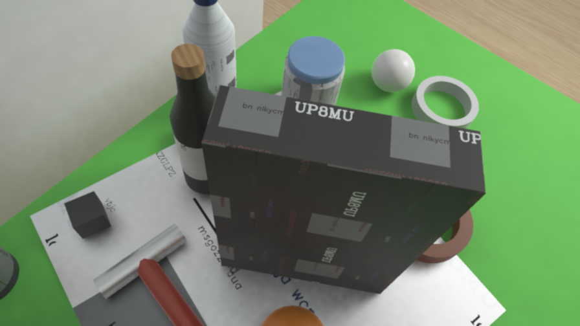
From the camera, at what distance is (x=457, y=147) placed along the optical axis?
32.0 centimetres

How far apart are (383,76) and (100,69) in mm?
526

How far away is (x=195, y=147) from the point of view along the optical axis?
1.616 feet

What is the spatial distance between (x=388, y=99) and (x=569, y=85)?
53.40 inches

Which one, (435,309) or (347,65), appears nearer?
(435,309)

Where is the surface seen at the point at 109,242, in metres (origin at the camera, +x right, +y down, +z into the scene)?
(-0.225, 0.099, 0.548)

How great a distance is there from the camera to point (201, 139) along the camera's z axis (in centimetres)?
47.9

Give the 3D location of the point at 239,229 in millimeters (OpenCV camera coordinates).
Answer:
(-49, 65, 432)

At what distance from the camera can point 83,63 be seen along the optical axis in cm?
78.5

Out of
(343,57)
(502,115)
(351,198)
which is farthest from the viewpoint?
(502,115)

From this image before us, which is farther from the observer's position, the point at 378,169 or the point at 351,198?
the point at 351,198

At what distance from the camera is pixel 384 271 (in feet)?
1.541

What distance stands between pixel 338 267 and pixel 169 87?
710mm

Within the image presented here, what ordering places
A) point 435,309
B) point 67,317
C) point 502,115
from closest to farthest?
point 67,317 < point 435,309 < point 502,115

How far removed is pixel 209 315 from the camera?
0.514 m

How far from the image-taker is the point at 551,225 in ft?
2.021

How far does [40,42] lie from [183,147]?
0.376m

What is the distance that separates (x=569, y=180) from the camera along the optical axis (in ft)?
2.157

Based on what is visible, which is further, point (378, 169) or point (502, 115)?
point (502, 115)

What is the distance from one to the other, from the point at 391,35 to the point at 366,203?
524mm

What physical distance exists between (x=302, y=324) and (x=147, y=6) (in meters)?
0.655

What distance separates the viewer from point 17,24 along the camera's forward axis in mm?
645

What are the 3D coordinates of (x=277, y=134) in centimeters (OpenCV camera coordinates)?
(-0.9, -2.1, 31.3)
